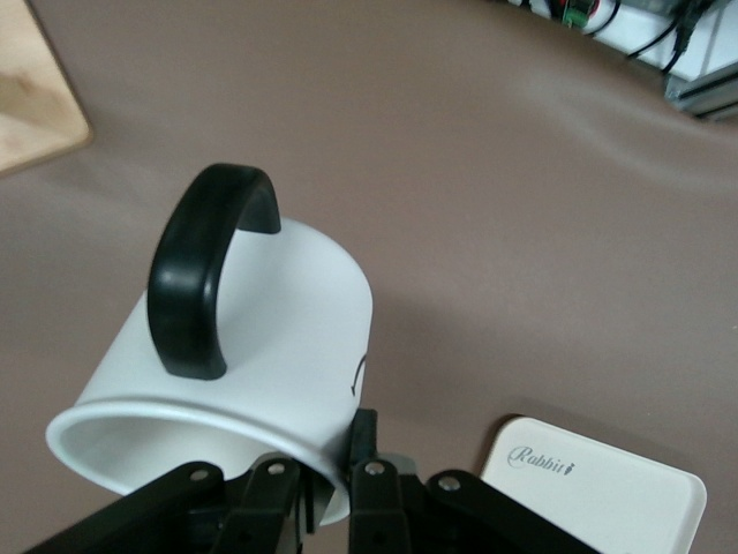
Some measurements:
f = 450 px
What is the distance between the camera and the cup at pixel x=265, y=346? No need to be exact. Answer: Roughly 13 centimetres.
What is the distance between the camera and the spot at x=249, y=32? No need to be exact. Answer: Roughly 43 centimetres.
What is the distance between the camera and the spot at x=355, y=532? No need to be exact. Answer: Roughly 9 centimetres.
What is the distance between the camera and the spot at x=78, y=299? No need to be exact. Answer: Roughly 42 centimetres.
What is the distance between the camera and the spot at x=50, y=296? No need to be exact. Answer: Roughly 41 centimetres.
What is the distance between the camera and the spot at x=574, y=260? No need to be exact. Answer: Roughly 52 centimetres.
